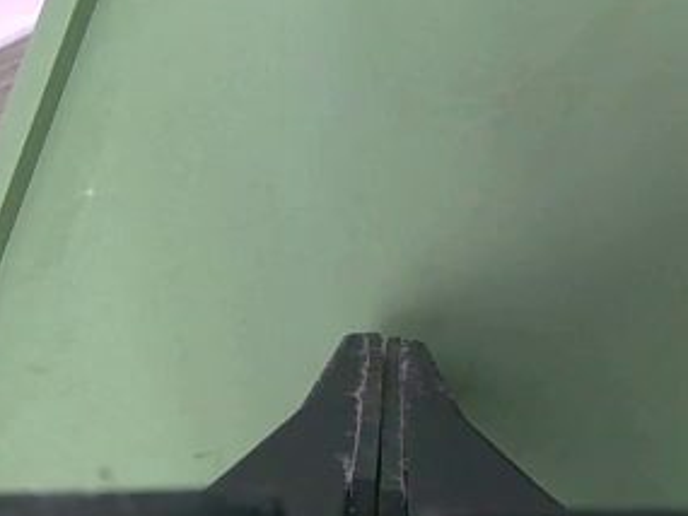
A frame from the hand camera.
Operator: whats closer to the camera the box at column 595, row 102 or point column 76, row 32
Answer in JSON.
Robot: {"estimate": "box at column 595, row 102"}
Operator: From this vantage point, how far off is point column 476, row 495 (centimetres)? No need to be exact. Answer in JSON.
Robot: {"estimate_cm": 8}
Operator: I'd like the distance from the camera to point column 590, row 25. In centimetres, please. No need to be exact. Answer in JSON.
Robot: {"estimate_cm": 15}
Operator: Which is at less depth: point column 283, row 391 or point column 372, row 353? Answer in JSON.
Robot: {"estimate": "point column 372, row 353"}
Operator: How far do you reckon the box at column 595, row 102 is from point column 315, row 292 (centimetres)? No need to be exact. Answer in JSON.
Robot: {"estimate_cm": 6}
